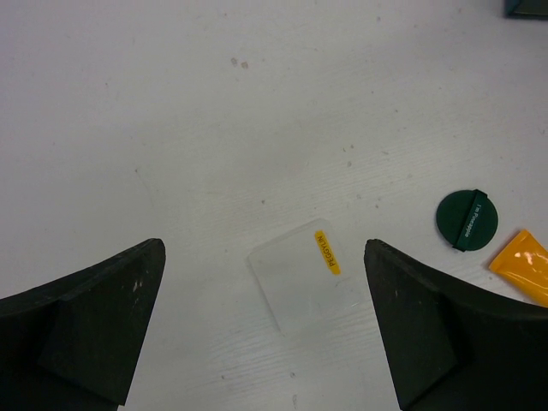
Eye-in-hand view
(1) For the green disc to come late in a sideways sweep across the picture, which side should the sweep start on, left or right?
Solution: left
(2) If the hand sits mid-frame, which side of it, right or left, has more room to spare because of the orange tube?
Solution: left
